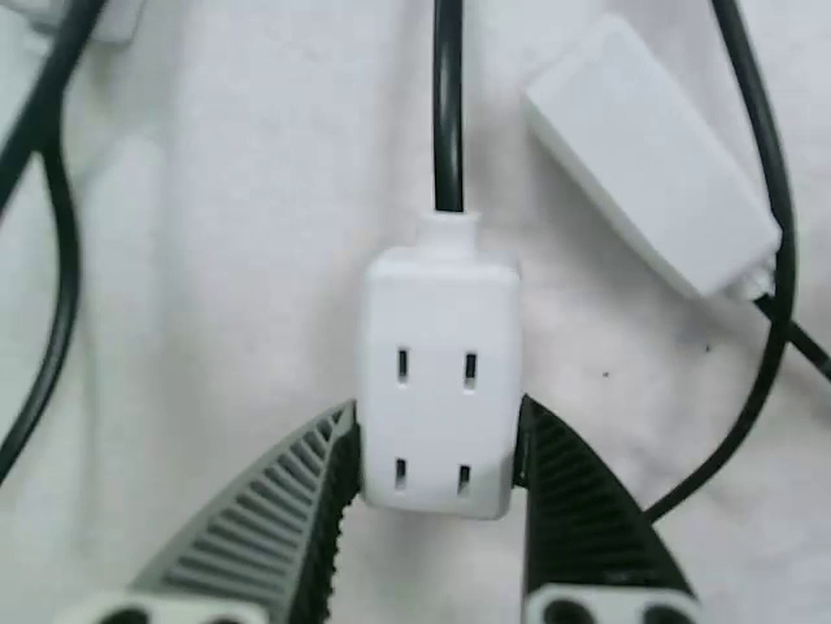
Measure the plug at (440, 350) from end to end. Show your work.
Actual span ~ 5.4 cm
Edge pixels: (436, 511), (444, 214)
Span in pixels = sqrt((444 - 436)**2 + (511 - 214)**2) = 297 px
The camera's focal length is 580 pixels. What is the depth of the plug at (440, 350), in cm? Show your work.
Depth = focal length * actual span / span in pixels = 580 * 5.4 / 297 = 10.5 cm
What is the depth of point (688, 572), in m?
0.15
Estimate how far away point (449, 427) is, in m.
0.10
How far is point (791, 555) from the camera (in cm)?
14.1
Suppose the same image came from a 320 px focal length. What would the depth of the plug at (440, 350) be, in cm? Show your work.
Depth = focal length * actual span / span in pixels = 320 * 5.4 / 297 = 5.8 cm
